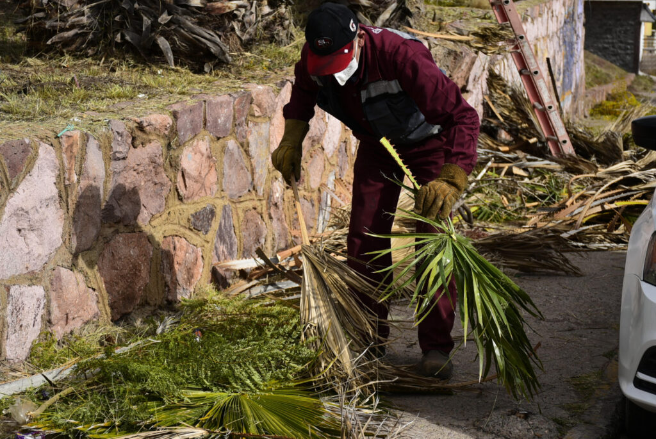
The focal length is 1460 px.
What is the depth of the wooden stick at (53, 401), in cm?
584.8
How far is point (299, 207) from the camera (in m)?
6.953
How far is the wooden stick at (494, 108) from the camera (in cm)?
1615.6
